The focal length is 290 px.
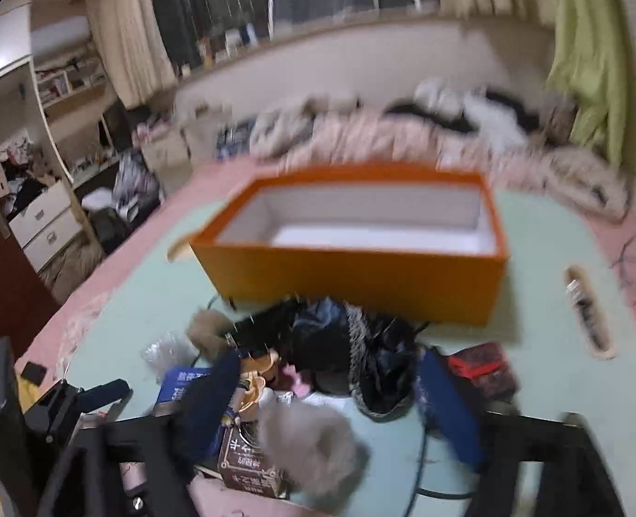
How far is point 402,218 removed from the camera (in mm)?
273

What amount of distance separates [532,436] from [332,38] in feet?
4.943

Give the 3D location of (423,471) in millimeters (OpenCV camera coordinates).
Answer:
(56, 114, 114)

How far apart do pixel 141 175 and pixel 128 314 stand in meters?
1.517

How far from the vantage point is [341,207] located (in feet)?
0.946

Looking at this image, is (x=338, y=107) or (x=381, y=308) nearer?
(x=381, y=308)

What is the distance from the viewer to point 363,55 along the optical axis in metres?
1.078

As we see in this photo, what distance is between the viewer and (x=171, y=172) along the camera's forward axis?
140.9cm

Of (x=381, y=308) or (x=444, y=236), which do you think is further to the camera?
(x=444, y=236)

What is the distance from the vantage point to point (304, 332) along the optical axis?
159 mm

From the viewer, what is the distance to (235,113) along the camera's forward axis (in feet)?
4.857

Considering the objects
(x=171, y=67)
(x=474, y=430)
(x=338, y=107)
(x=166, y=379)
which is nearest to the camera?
(x=474, y=430)

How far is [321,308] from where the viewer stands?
0.166 meters

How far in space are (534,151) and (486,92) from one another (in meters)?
0.311

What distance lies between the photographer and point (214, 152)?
1449mm

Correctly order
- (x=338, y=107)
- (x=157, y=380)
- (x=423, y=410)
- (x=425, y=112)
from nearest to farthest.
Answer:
(x=423, y=410)
(x=157, y=380)
(x=425, y=112)
(x=338, y=107)

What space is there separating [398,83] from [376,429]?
1.365m

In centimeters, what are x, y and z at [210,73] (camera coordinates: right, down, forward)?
(-65.0, -111.8, 136.5)

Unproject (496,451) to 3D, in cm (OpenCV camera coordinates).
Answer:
(4.3, 4.6, 4.7)

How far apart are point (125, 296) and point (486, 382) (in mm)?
392

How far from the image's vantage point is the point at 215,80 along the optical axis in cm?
138.6

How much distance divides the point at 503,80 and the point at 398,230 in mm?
1239

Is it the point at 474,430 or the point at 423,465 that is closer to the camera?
the point at 474,430
